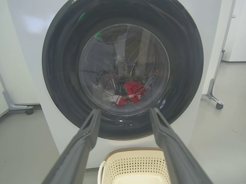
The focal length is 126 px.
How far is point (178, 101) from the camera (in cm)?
40.3
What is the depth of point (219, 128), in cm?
79.1
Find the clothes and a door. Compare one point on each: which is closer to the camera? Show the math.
Clothes: pixel (133, 89), depth ≈ 49.2 cm
Door: pixel (61, 76), depth ≈ 35.0 cm
Comparison: 35.0 < 49.2
Closer to the camera: door
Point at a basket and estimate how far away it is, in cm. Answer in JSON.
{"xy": [136, 163], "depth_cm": 50.0}
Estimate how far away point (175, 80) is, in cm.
39.3
